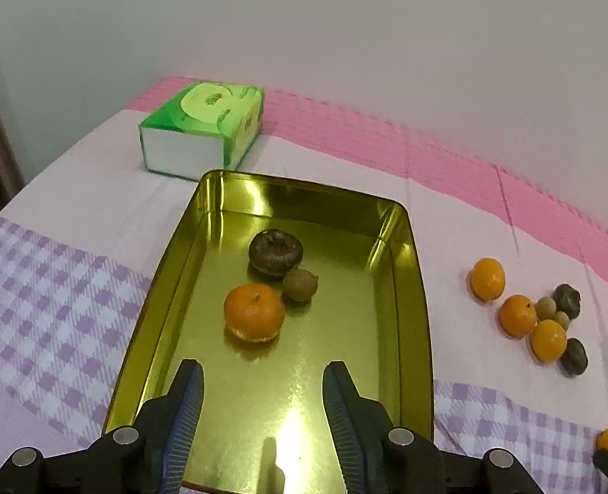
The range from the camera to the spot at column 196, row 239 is 28.2 centimetres.
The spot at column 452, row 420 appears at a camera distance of 22.0 centimetres.
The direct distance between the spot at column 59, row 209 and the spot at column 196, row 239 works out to 16.4 centimetres.
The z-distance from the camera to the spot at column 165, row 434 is 6.9 centimetres.
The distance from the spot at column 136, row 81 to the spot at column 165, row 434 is 67.7 centimetres.
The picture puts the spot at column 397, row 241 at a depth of 30.2 centimetres.
